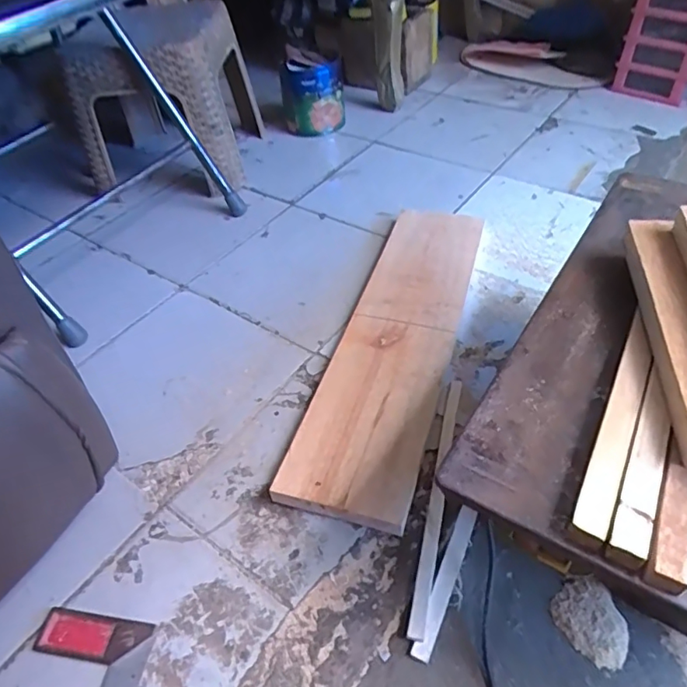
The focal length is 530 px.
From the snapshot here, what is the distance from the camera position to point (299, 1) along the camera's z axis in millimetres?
1556

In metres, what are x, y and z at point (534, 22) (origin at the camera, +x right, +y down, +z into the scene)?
(0.542, -0.913, 1.516)

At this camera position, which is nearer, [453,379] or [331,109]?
[453,379]

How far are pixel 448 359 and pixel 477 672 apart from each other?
37.5 cm

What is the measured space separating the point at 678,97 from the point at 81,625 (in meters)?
1.524

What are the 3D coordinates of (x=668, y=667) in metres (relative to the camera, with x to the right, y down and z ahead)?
(0.306, 0.305, 0.501)

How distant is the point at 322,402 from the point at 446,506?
0.666 feet

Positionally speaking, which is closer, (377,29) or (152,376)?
(152,376)

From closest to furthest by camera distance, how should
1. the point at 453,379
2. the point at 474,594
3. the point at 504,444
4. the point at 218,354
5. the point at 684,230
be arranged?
the point at 504,444, the point at 684,230, the point at 474,594, the point at 453,379, the point at 218,354

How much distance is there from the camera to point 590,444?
0.386 m

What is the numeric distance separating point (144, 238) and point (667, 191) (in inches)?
32.71

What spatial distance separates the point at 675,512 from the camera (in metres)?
0.341

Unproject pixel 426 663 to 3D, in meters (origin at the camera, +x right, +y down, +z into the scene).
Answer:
(0.081, 0.315, 0.525)

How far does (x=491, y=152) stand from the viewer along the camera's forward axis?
3.789 ft

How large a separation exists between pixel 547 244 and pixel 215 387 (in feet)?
2.024

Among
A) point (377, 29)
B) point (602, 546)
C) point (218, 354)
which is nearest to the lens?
point (602, 546)

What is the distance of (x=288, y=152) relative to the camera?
1254 mm

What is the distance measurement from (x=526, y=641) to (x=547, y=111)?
1187 mm

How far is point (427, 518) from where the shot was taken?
0.618 meters

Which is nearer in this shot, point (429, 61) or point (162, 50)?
point (162, 50)

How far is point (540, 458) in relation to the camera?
1.317 feet

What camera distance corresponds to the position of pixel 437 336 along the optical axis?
76.5 centimetres

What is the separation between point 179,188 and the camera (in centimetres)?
117.4
